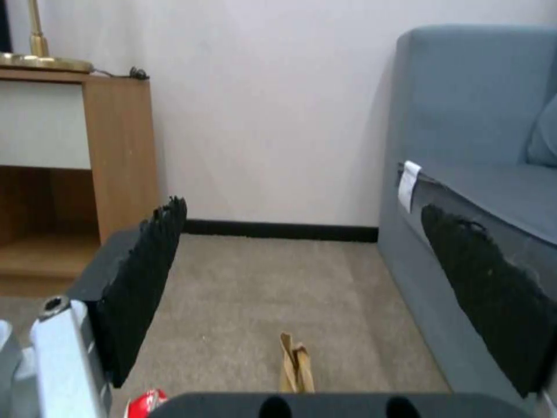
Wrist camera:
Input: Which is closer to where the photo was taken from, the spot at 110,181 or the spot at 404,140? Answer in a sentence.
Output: The spot at 110,181 is closest.
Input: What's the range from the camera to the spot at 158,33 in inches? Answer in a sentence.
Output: Its depth is about 38.3 inches.
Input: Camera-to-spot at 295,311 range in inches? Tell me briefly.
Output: Close to 30.2 inches.
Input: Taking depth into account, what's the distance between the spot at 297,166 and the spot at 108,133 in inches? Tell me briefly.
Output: Roughly 24.3 inches in a straight line.
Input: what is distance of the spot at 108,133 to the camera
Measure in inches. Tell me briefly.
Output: Somewhere near 28.4 inches.
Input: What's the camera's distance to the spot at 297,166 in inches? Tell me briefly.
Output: 42.2 inches, roughly.
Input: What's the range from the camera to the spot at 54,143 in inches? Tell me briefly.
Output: Maybe 25.6 inches.
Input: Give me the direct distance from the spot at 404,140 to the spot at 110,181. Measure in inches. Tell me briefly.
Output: About 33.4 inches, straight-line.
